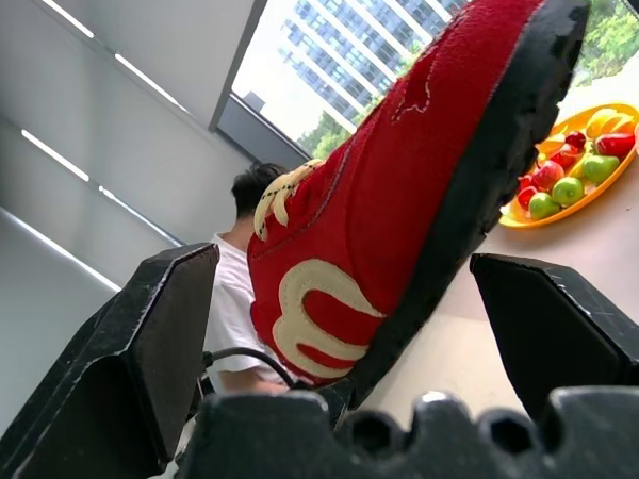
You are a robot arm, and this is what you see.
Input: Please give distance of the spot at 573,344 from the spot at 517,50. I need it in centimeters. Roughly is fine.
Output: About 5 centimeters, straight-line.
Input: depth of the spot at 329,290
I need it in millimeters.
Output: Its depth is about 115 millimeters.
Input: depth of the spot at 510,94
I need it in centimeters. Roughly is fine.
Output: Approximately 8 centimeters.
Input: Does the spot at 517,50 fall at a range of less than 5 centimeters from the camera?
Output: no
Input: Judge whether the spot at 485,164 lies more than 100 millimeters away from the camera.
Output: no
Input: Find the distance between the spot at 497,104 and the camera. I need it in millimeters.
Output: Around 82 millimeters.
